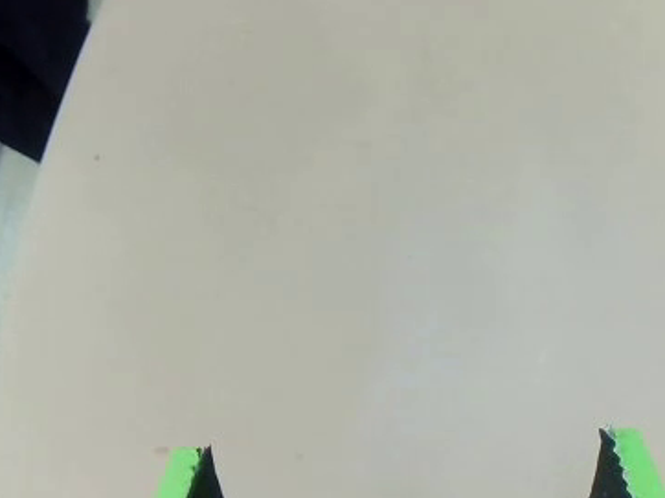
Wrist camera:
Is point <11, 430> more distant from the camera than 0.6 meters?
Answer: No
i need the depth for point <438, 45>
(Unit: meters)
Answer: Approximately 0.442 meters
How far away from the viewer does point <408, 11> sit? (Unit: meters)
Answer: Approximately 0.459 meters
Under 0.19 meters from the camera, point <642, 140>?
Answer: No
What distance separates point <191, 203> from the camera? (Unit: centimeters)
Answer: Approximately 45.5 centimeters
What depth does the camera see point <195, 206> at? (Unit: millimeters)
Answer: Approximately 452 millimeters
